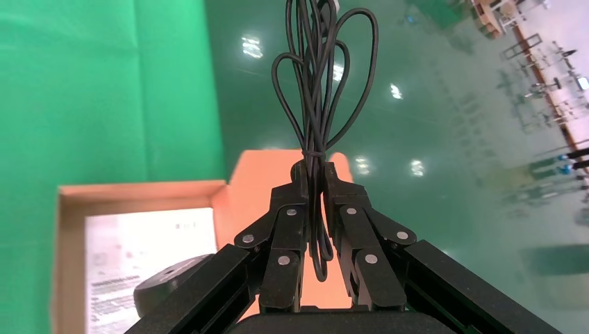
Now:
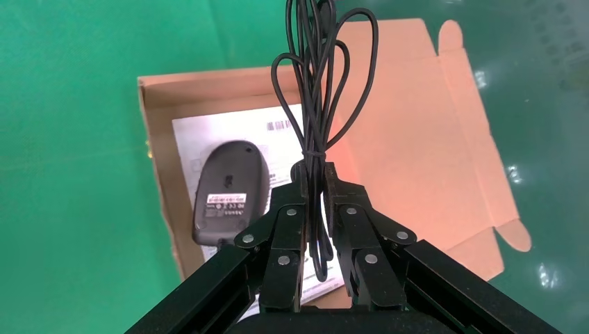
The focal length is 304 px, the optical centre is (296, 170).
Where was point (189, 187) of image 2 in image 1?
[89, 278]
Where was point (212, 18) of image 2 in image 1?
[143, 133]
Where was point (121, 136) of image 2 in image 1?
[30, 230]
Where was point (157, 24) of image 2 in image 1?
[92, 135]
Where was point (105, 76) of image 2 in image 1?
[31, 177]
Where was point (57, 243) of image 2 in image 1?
out of view
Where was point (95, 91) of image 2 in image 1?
[16, 189]
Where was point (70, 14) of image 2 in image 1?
[13, 124]
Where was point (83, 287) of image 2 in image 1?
out of view
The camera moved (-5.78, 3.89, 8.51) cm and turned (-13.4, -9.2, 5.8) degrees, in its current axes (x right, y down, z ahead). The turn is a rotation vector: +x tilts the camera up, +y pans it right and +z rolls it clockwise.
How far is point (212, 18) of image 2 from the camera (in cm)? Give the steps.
In image 1: (143, 133)
Lens distortion: small
Without the rotation = (143, 133) rotated by (13.4, 9.2, -5.8) degrees = (188, 76)
Parallax in y = 76 - 18 = 58 px
Pixels from centre = 76 - 170 = -94 px
Depth = (focal length · move down - pixels from centre · move ahead) / parallax = (304 · 3.89 - (-94) · 8.51) / 58 = (1182.56 - (-799.94)) / 58 = 1982.5 / 58 = 34.2 cm
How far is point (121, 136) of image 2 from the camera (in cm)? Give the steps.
In image 1: (30, 230)
Lens distortion: small
Without the rotation = (30, 230) rotated by (13.4, 9.2, -5.8) degrees = (114, 176)
Parallax in y = 176 - 136 = 40 px
Pixels from centre = 176 - 170 = 6 px
Depth = (focal length · move down - pixels from centre · move ahead) / parallax = (304 · 3.89 - 6 · 8.51) / 40 = (1182.56 - 51.06) / 40 = 1131.5 / 40 = 28.3 cm
